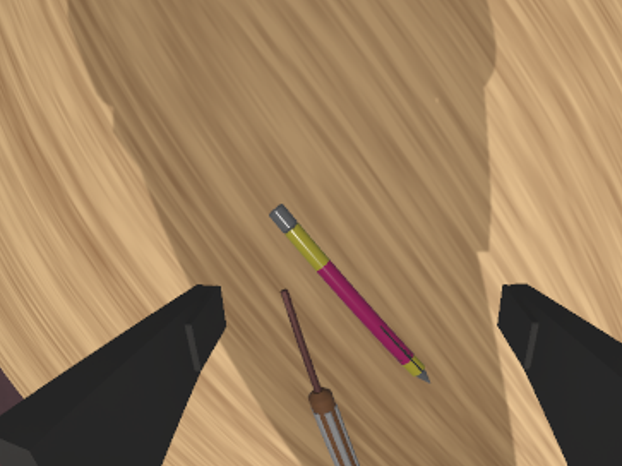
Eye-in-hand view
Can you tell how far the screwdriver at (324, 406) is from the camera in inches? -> Approx. 7.0 in.
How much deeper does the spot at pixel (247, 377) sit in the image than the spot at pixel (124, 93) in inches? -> Approx. 1.0 in.
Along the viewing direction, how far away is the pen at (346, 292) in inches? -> Approx. 6.6 in.
